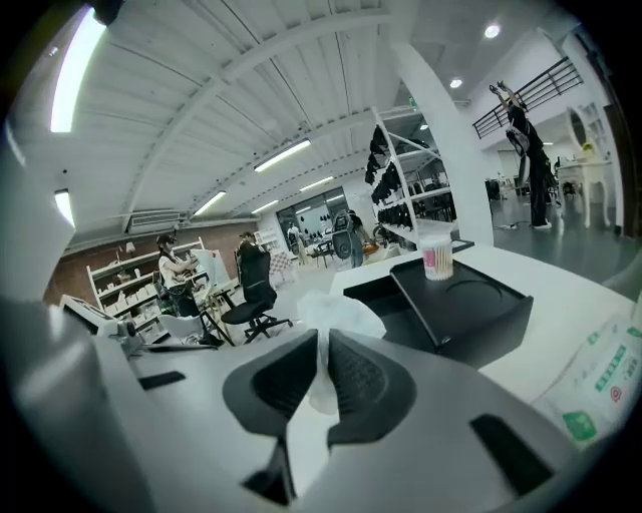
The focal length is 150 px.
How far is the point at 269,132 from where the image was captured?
7.464 feet

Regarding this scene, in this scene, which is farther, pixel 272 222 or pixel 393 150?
pixel 272 222

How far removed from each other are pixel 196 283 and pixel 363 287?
184.80 inches

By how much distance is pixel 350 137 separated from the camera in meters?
3.360

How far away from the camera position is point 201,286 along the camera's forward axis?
3306 millimetres

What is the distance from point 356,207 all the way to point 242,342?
5247 mm

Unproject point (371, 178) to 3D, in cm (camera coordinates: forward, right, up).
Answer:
(267.7, 92.7, 148.5)

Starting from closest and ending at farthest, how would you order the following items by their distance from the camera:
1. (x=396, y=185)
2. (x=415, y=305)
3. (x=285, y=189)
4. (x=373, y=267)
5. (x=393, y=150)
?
(x=415, y=305)
(x=373, y=267)
(x=393, y=150)
(x=396, y=185)
(x=285, y=189)

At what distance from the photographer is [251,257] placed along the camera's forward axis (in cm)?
185.6

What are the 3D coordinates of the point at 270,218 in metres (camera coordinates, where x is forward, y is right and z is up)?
(5.555, -2.063, 1.402)

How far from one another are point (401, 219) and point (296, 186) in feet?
14.847

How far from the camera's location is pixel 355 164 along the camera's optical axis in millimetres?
4747

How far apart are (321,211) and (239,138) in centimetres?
364.4

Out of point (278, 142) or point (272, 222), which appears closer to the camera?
point (278, 142)

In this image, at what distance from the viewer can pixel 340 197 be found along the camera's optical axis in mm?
5326

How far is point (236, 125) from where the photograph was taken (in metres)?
1.776

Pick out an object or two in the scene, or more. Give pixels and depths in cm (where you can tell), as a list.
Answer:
- box (451, 306): 16.8 cm
- tissue (336, 316)

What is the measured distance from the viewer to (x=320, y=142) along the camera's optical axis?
10.735ft
